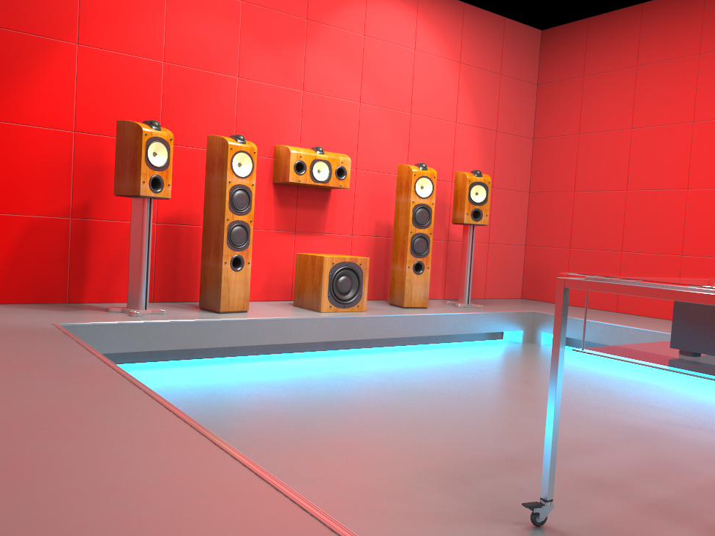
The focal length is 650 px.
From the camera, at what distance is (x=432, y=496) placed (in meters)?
1.91

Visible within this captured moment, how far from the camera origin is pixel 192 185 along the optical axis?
4190 mm

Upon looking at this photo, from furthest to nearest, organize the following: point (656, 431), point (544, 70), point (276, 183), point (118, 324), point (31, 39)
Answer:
point (544, 70)
point (276, 183)
point (31, 39)
point (118, 324)
point (656, 431)

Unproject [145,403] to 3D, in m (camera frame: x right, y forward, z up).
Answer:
(-0.59, 1.81, -0.38)

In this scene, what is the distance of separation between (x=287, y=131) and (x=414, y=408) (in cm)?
242

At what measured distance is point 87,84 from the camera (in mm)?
3777

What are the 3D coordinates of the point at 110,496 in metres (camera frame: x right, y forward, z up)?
(-0.45, 1.19, -0.42)

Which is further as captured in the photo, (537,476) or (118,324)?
(118,324)

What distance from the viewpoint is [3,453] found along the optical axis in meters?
1.37

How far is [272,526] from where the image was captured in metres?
1.11

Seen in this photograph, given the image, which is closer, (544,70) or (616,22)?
(616,22)

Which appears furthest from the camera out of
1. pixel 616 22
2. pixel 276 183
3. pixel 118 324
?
pixel 616 22

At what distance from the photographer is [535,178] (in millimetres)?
6034

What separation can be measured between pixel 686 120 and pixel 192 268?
3.79 metres

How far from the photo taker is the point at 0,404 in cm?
172

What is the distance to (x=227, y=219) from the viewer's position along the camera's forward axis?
3.73m

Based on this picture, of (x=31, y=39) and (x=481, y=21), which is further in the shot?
(x=481, y=21)

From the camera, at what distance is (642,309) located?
5.15 meters

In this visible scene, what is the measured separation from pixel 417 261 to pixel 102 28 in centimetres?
250

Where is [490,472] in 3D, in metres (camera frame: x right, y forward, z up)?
(0.44, 2.14, -0.68)

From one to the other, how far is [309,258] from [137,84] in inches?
58.8

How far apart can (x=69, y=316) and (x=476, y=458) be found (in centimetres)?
219

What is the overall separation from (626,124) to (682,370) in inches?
167
